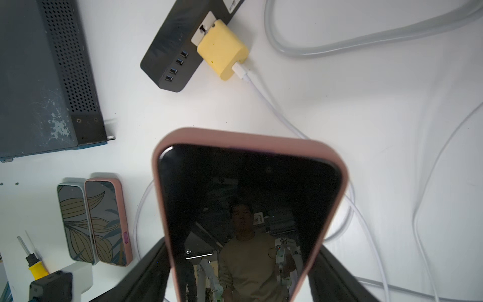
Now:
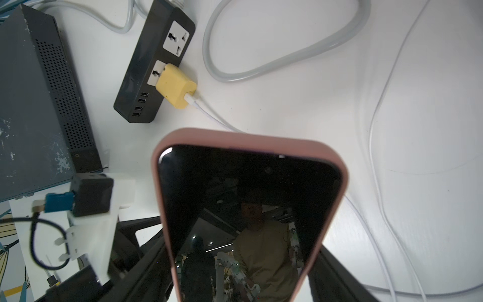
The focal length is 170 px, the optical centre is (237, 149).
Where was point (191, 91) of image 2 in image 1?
[242, 59]
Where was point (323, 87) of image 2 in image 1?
[412, 80]
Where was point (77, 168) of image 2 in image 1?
[78, 137]
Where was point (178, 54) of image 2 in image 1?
[231, 10]
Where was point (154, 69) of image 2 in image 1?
[202, 23]
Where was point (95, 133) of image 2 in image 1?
[101, 96]
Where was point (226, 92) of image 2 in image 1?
[286, 69]
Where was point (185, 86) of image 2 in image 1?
[238, 53]
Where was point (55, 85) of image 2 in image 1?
[54, 25]
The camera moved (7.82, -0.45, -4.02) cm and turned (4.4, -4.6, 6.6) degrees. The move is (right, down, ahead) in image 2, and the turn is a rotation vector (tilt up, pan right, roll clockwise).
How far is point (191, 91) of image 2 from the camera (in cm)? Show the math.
Match in image 1: (242, 59)
Lens distortion: small, but non-square pixels can throw off triangulation
Estimated depth ~ 24.8 cm
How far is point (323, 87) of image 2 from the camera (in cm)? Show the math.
Match in image 1: (412, 80)
Lens distortion: small
With the camera's turn undone = (412, 80) rotated by (-4.4, 4.6, -6.6) degrees = (427, 68)
Shift in x = 427 - 323 = 104 px
Pixels from centre = 427 - 237 = 190 px
Depth = (focal length * move right - pixels from centre * move ahead) / shift = (170 * 7.82 - 190 * (-4.02)) / 104 = (1329.4 - (-763.8)) / 104 = 2093.2 / 104 = 20.1 cm
